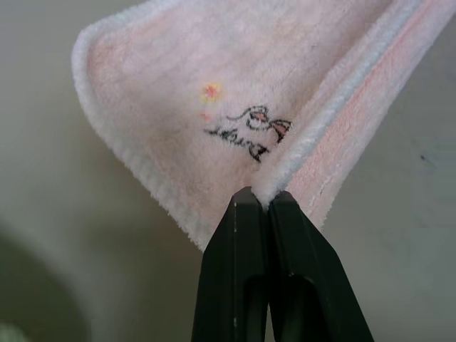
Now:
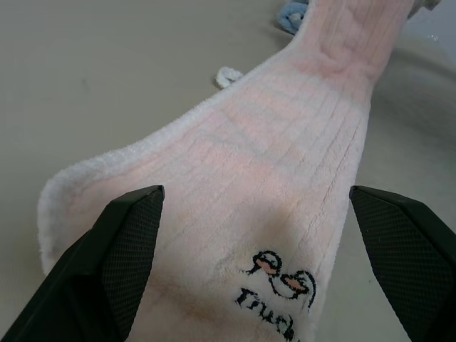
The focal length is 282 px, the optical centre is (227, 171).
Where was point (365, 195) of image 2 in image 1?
on the gripper
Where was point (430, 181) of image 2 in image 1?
out of view
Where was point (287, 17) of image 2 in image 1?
out of view
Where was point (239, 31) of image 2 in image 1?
out of view
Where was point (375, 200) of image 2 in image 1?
on the gripper
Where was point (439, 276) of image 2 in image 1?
on the gripper
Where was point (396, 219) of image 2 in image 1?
on the gripper
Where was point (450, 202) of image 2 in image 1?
out of view
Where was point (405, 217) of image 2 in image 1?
on the gripper
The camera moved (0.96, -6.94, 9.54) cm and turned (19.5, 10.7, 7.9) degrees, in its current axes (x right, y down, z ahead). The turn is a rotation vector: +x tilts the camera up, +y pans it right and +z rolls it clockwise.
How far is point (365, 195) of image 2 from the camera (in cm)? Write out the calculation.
Same point in image 1: it moves with the camera, so can't triangulate
Depth by eye ~ 9.5 cm
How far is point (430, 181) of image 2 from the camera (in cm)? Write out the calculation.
Same point in image 1: out of view, so can't triangulate
Depth by eye ~ 21.9 cm
